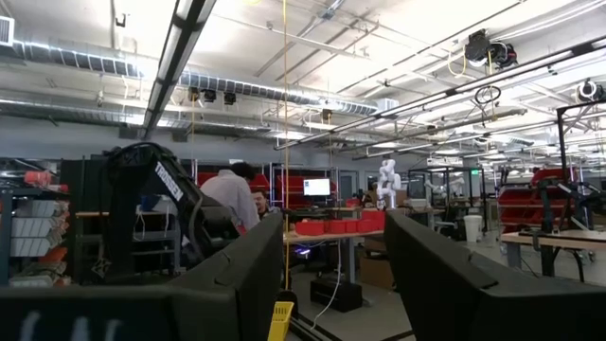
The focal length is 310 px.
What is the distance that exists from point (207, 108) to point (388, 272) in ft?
11.57

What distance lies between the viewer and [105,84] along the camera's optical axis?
402.0 centimetres

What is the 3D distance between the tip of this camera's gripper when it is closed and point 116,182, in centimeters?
61.1

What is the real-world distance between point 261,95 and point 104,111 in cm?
228.2

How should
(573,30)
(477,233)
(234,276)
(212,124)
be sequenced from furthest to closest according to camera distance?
(477,233)
(212,124)
(573,30)
(234,276)

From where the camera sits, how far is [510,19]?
319.5cm

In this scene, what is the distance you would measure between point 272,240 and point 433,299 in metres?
0.04

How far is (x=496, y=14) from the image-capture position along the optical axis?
3112 millimetres

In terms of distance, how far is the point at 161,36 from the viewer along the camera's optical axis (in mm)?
3239

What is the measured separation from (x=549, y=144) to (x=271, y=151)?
4.65 m

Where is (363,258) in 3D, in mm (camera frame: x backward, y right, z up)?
(-3767, 725, -1057)

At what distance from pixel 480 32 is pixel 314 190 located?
9.426 feet

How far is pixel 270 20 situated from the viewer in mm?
3156

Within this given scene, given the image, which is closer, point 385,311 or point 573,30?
point 385,311

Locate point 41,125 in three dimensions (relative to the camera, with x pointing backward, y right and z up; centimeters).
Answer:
(-450.3, -390.5, 69.3)

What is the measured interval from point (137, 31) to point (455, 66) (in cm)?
375.3

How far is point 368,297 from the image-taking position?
3315mm

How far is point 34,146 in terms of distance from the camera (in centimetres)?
440.9

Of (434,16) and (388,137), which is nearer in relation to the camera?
(434,16)

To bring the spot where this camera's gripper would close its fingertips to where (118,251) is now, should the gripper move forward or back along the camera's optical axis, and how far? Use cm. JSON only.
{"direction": "forward", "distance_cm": 50.4}

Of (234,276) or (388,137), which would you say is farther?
(388,137)

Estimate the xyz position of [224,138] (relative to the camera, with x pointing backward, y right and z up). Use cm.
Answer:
(-508.4, -131.6, 55.4)

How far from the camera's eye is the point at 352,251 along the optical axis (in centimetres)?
339.0

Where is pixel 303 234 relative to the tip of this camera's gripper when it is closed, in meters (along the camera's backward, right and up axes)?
(-2.836, -0.018, -0.579)

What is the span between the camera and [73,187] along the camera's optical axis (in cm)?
348.5

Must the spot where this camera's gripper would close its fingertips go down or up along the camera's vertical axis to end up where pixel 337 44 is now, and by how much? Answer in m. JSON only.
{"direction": "up", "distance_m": 1.523}

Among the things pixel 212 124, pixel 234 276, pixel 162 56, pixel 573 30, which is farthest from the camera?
pixel 212 124
